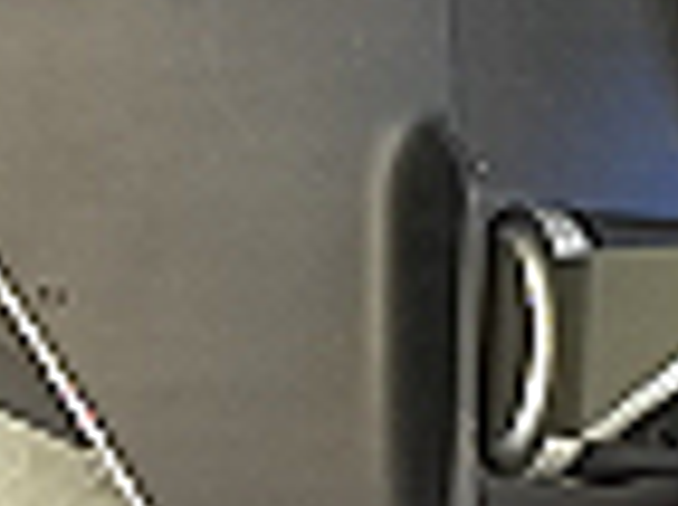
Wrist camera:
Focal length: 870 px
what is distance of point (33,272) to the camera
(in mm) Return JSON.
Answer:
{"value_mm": 397}
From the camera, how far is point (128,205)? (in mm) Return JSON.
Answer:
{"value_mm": 410}
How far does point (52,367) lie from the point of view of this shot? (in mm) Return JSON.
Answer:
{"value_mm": 393}
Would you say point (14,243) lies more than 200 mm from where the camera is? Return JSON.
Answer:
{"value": true}
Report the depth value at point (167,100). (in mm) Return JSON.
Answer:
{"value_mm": 423}
